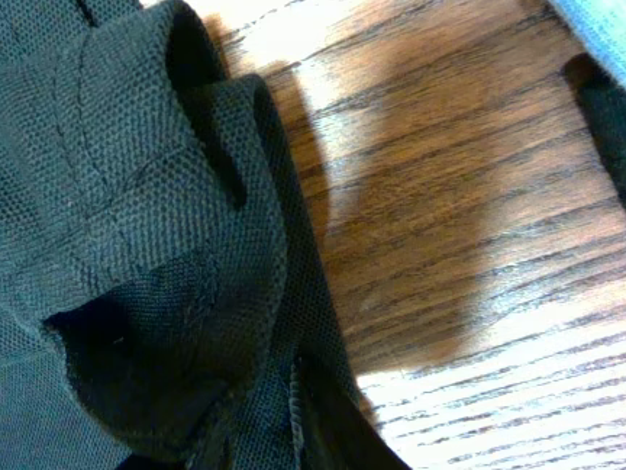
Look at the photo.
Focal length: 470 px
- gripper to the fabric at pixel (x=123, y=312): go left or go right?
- left
